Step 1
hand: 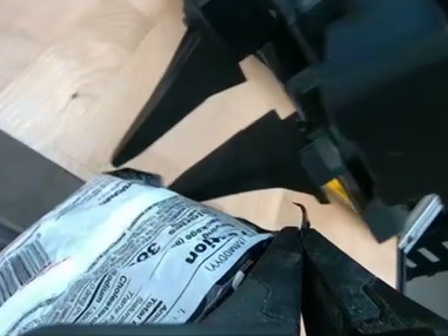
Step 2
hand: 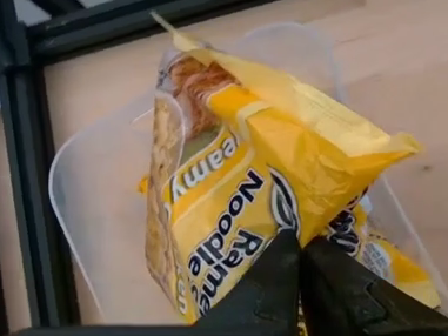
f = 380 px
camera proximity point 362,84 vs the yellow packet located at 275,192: The yellow packet located at 275,192.
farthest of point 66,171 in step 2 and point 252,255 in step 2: Point 66,171 in step 2.
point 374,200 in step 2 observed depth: 216 mm.
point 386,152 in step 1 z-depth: 102 mm.
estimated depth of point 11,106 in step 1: 270 mm.
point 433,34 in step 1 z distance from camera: 87 mm.
